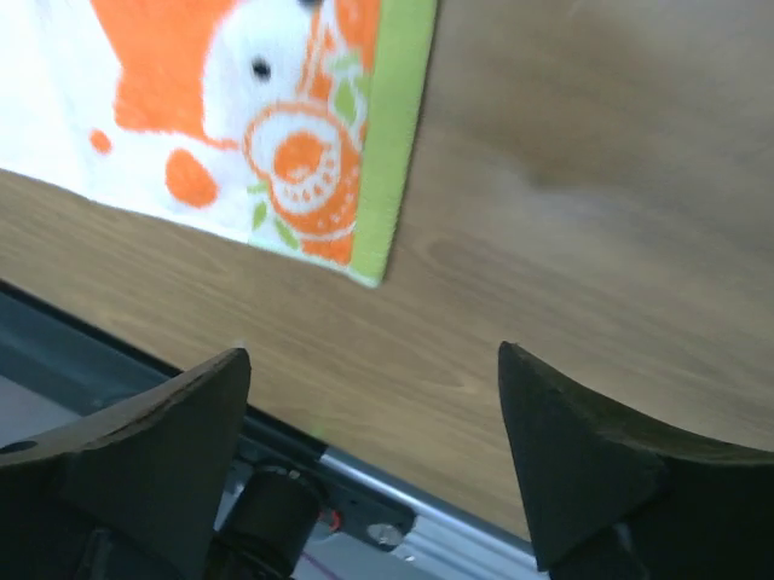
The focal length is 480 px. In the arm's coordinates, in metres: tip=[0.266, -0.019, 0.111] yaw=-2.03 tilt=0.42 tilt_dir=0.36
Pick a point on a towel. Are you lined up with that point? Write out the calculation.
Towel: pixel (248, 121)
Going straight down, the gripper lands at: (437, 231)
Offset right in the image ≈ -0.088 m
Offset up in the image ≈ 0.045 m
Image right, in the arm's axes = (cos(yaw), sin(yaw)) = (cos(-2.03), sin(-2.03)) = (-0.443, -0.896)
Image up, in the arm's axes = (-sin(yaw), cos(yaw)) = (0.896, -0.443)
Move = offset right · image right + offset up · image up = -0.088 · (-0.443, -0.896) + 0.045 · (0.896, -0.443) = (0.079, 0.059) m
Target = tip + move = (0.266, -0.019) + (0.079, 0.059) = (0.345, 0.040) m
Distance to move = √(0.079² + 0.059²) = 0.099 m
Lined up (within 0.02 m)? 0.099 ≥ 0.02, so no
